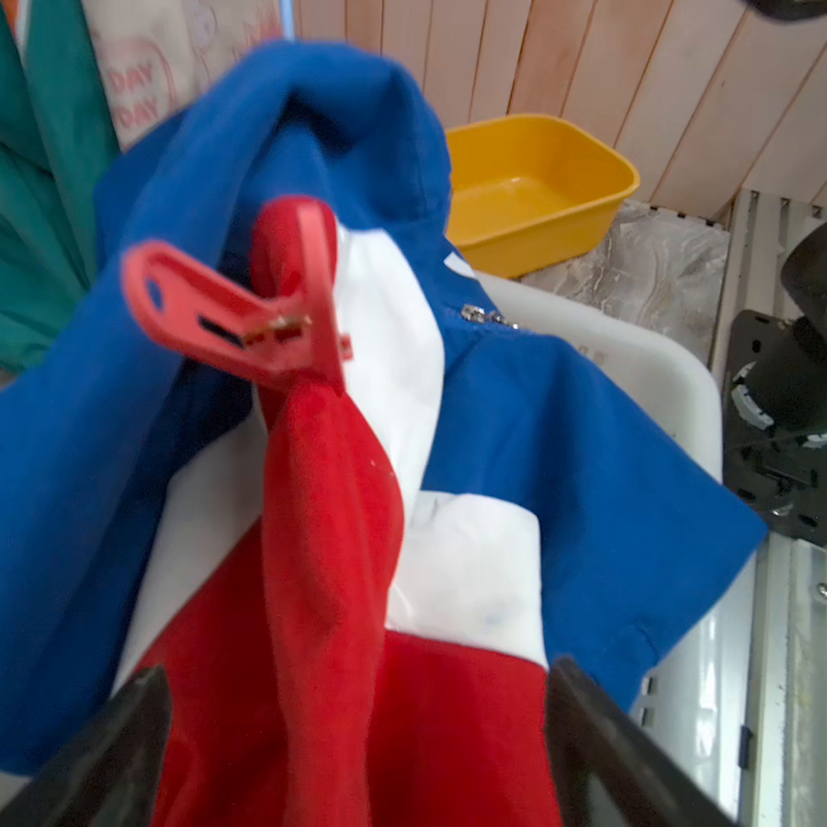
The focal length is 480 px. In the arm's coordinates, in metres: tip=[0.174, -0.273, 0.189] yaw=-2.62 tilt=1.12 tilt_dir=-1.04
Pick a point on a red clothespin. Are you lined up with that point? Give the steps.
Red clothespin: at (247, 317)
Going straight down, the gripper lands at: (362, 755)
Offset right in the image ≈ -0.018 m
Offset up in the image ≈ 0.046 m
Image right, in the arm's axes = (cos(yaw), sin(yaw)) = (cos(-2.62), sin(-2.62)) = (-0.867, -0.498)
Image up, in the arm's axes = (-sin(yaw), cos(yaw)) = (0.498, -0.867)
Move = offset right * image right + offset up * image up = -0.018 * (-0.867, -0.498) + 0.046 * (0.498, -0.867) = (0.039, -0.031) m
Goal = tip + move = (0.174, -0.273) + (0.039, -0.031) = (0.213, -0.304) m
Length of the move = sqrt(0.039^2 + (-0.031)^2) = 0.050 m
Lined up (within 0.02 m)? 0.050 >= 0.02, so no
